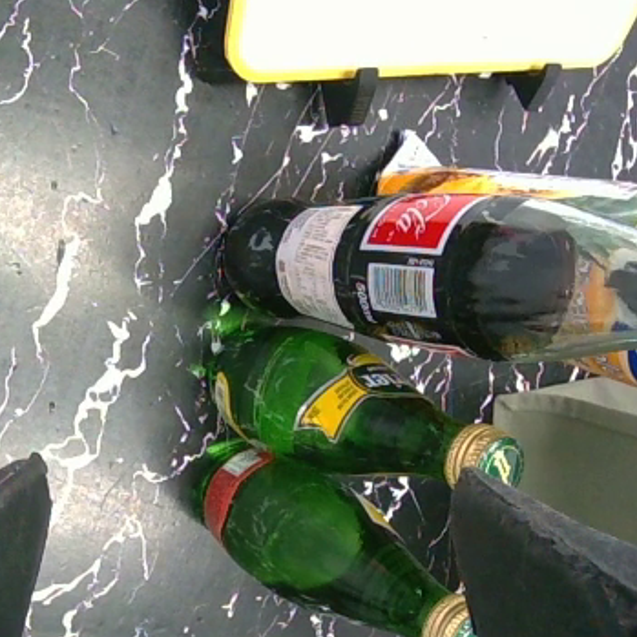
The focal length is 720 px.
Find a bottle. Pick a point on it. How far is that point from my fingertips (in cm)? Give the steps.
Where the fingertips would meet: at (246, 475), depth ≈ 14.9 cm
Bottle: at (311, 539), depth ≈ 32.7 cm
Forward = object depth − fingertip depth = 32.7 − 14.9 = 17.8 cm
Right of the fingertips ≈ 2.7 cm
Down from the fingertips ≈ 5.2 cm
Distance = √(forward² + right² + down²) = √(17.8² + 2.7² + 5.2²) = 18.7 cm
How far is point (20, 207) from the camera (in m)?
0.336
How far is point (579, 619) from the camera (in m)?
0.086
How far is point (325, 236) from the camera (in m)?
0.306
